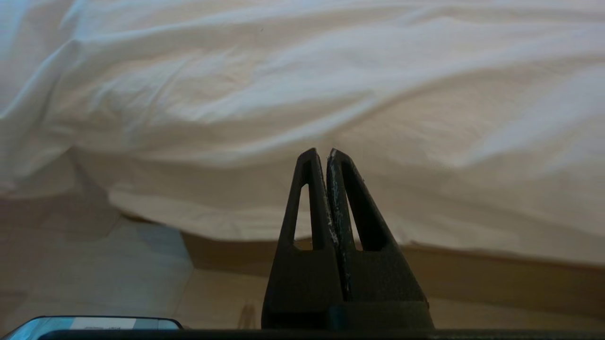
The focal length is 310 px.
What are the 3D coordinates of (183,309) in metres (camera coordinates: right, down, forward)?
(-0.297, 0.342, 0.759)

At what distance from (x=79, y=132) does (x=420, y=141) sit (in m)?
0.41

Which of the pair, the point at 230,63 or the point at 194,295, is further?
the point at 194,295

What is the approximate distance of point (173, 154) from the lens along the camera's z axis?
372mm

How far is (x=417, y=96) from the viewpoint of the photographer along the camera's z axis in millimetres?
304

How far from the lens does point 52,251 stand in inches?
34.79

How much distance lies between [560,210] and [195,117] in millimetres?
405

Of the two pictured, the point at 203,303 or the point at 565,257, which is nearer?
the point at 565,257

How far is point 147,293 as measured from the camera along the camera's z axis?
786 millimetres

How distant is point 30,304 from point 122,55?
0.81 metres

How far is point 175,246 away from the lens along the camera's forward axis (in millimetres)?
876

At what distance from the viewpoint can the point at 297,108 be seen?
31.1cm

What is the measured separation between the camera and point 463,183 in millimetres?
323

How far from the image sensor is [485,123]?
0.990ft

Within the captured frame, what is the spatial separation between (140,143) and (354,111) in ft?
0.84

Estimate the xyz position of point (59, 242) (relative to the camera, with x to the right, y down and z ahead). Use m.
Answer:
(-0.719, 0.211, 0.902)

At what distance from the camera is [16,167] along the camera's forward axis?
1.335 ft

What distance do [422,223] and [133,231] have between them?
2.762 feet

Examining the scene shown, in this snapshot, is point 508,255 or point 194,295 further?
point 194,295

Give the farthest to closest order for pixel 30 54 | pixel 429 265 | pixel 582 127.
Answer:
pixel 429 265, pixel 30 54, pixel 582 127

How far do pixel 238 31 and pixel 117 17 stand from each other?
0.457 ft

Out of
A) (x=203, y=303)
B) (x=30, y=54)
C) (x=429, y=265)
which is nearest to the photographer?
(x=30, y=54)

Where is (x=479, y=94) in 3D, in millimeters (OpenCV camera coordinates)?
(176, -76, 301)
